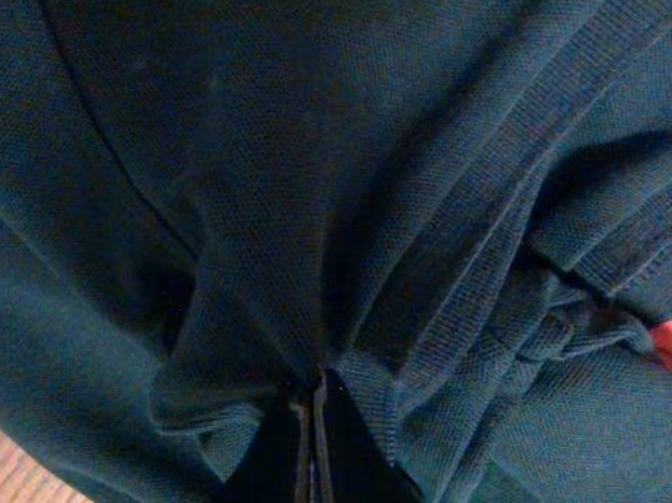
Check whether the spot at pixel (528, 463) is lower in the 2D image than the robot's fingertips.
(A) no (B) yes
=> (B) yes
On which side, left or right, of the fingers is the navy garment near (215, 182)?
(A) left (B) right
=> (A) left
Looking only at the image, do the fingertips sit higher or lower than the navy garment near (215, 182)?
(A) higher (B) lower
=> (B) lower
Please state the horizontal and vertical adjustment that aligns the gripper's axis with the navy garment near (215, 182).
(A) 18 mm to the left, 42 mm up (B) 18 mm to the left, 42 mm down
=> (A) 18 mm to the left, 42 mm up
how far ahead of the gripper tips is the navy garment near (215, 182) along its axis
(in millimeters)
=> 16 mm
